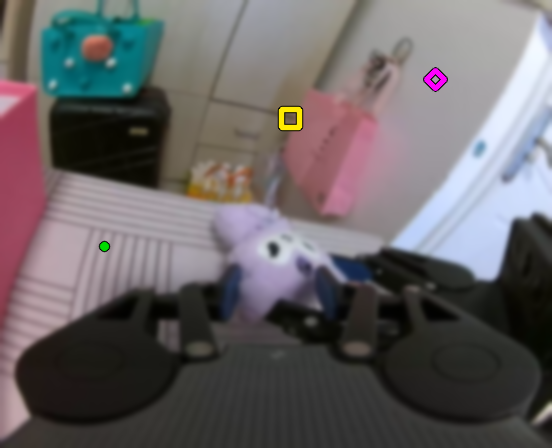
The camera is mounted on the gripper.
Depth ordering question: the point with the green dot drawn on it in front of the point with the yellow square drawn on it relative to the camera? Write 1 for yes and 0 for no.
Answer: 1
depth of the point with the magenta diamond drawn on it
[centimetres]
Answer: approx. 44.0 centimetres
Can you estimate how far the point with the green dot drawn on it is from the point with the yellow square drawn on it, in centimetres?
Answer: approx. 92.1 centimetres
